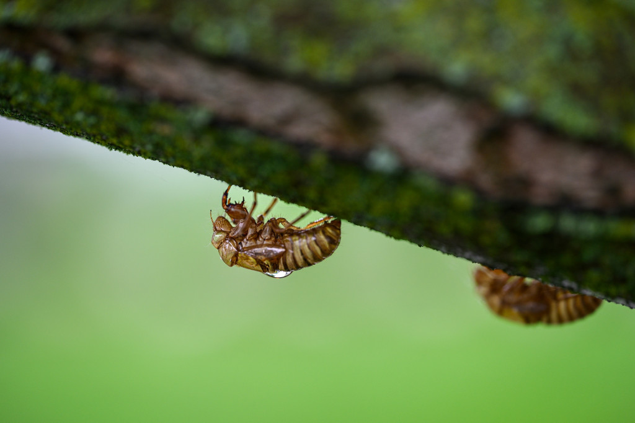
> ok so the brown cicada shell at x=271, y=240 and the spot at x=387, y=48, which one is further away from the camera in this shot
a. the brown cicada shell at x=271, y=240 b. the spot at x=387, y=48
a
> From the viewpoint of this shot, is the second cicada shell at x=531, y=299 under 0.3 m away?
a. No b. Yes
b
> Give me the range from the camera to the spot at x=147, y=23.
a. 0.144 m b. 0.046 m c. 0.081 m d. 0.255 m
c
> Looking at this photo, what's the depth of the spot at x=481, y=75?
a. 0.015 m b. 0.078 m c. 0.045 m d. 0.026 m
b
